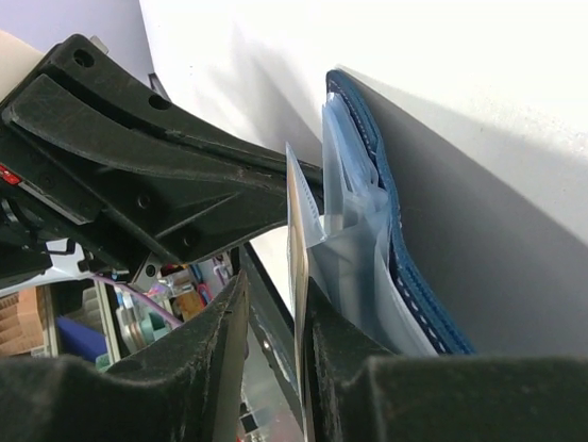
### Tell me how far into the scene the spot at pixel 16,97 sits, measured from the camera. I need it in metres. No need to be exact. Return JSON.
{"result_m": 0.15}

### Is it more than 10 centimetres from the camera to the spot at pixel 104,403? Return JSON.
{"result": false}

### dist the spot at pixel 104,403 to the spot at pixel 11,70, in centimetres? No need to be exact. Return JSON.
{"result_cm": 17}

